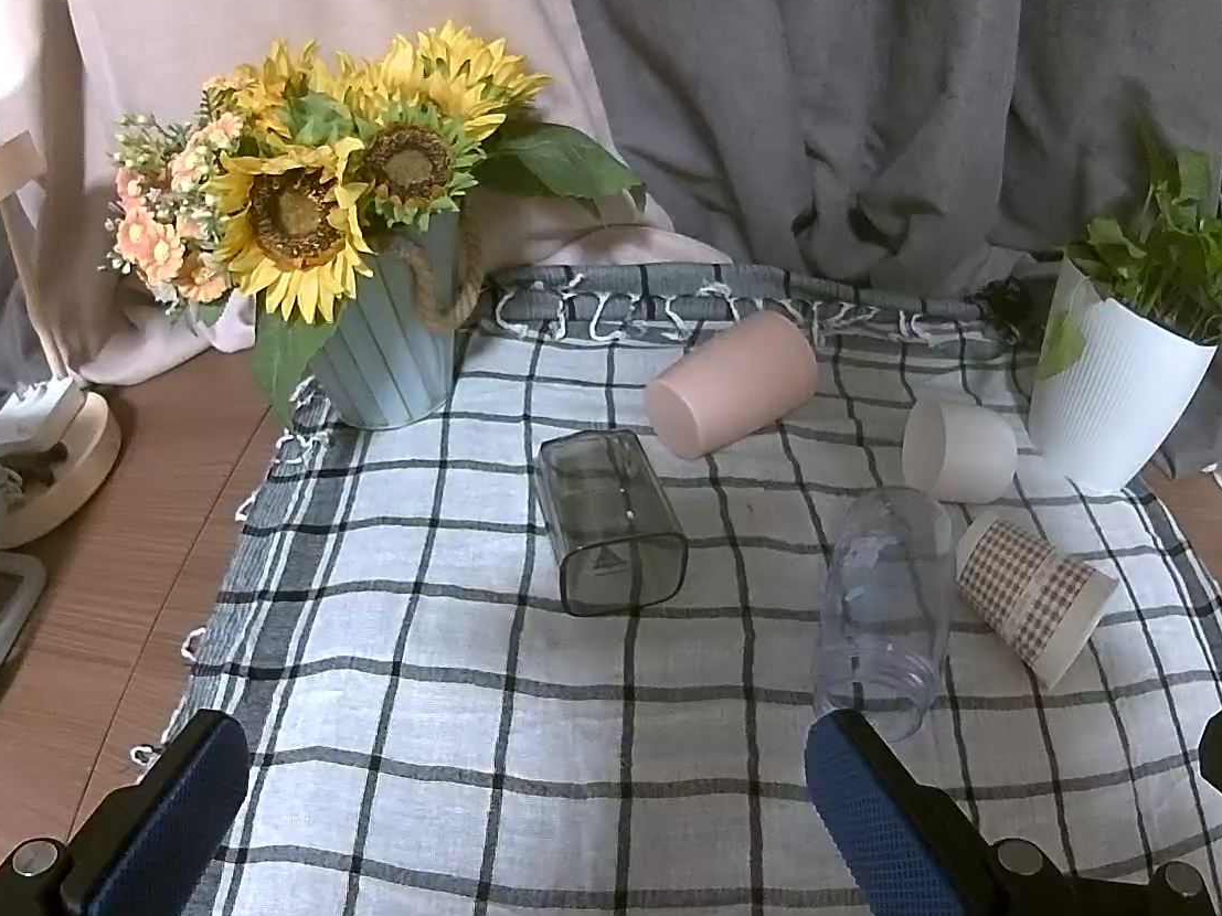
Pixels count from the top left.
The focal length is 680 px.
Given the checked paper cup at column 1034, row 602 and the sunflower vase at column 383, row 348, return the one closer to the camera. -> The checked paper cup, I think.
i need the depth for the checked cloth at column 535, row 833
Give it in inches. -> The depth is 11.1 inches.
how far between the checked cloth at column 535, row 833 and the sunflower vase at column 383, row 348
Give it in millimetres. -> Roughly 309 millimetres in a straight line.
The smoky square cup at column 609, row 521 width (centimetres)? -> I'd estimate 7.9 centimetres.
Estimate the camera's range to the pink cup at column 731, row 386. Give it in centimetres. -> Roughly 41.2 centimetres.
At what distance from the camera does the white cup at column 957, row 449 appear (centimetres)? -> Its depth is about 35.5 centimetres.
